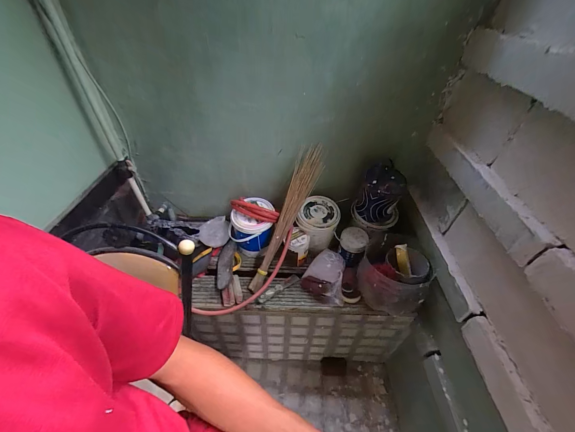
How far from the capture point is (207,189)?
1159 mm

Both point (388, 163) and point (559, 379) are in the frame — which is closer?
point (559, 379)

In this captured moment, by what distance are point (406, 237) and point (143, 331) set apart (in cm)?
91.7

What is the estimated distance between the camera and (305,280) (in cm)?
100.7

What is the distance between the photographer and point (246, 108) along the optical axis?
0.917 meters

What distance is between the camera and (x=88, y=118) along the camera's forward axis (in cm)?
82.8

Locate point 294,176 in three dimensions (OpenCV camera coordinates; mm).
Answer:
(26, -143, 947)

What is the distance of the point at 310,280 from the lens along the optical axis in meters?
0.995

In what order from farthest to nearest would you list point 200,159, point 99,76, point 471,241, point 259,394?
point 200,159, point 99,76, point 471,241, point 259,394

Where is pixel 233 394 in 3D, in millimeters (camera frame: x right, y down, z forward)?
(-69, 227, 330)

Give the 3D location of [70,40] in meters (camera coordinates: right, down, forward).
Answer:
(-0.583, -0.471, 0.697)

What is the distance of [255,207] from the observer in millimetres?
975

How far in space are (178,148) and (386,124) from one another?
858 mm

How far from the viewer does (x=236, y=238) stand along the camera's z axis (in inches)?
40.14

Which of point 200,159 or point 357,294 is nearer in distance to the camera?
point 357,294

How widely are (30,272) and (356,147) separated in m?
1.267

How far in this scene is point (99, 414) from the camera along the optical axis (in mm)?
182

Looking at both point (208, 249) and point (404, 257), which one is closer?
point (404, 257)

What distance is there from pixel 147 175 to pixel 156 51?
1.635ft

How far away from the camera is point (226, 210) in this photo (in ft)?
3.891

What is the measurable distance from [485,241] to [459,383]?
50.5 cm

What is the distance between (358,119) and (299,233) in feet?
1.783

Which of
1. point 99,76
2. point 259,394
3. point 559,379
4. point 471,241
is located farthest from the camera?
point 99,76
